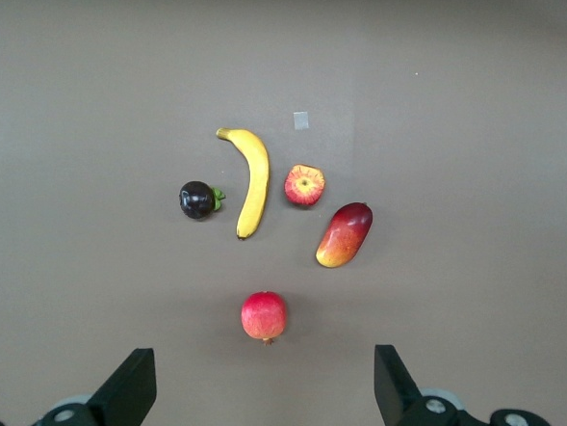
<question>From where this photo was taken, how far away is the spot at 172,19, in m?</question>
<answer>About 0.642 m</answer>
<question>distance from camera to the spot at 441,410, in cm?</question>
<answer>About 10.0 cm</answer>
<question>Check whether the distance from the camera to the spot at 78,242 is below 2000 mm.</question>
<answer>Yes</answer>
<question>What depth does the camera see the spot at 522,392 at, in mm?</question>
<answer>About 655 mm</answer>
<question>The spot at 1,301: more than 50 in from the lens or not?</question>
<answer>No</answer>
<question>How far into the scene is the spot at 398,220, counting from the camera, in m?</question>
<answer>About 0.648 m</answer>
